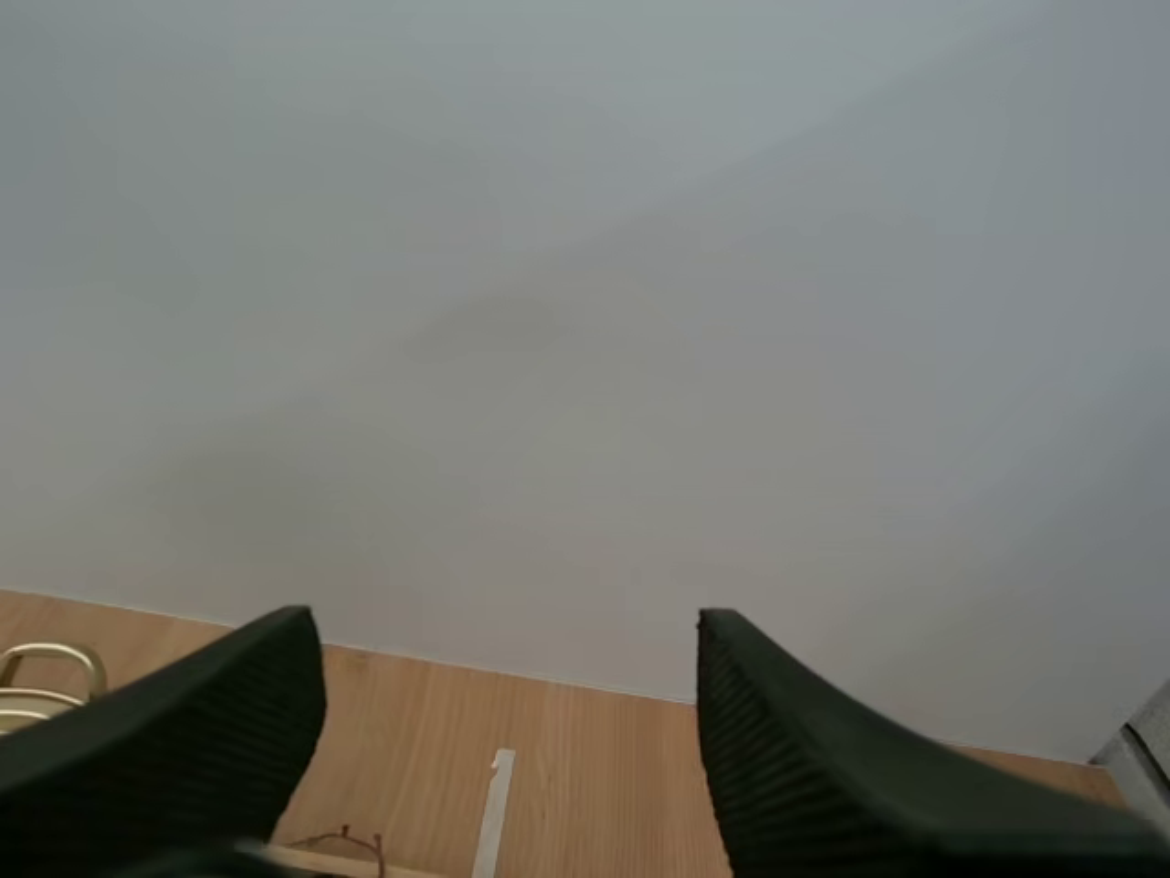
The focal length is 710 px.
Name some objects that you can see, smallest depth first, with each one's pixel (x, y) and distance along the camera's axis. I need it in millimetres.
brown wire handle: [11, 659]; 365 mm
white tape strip: [494, 816]; 421 mm

